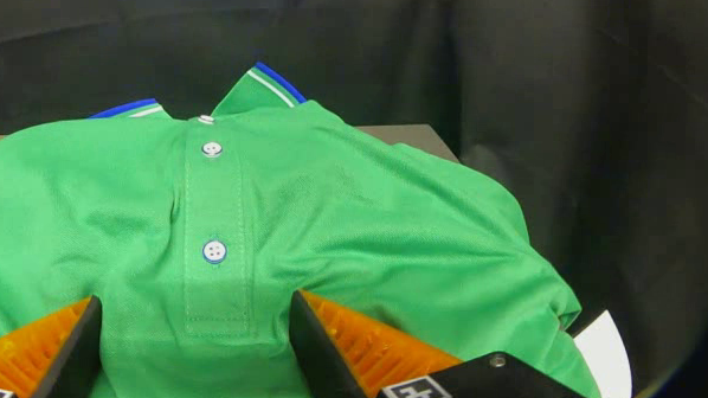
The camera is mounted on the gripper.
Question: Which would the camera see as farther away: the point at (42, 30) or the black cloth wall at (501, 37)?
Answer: The black cloth wall at (501, 37)

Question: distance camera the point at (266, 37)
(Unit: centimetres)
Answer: 68.4 centimetres

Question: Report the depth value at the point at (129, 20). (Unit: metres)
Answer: 0.547 metres

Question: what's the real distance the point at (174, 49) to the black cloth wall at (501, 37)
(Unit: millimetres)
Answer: 673 millimetres

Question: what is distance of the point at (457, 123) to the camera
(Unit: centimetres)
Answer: 89.2 centimetres

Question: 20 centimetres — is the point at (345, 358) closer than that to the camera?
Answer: Yes

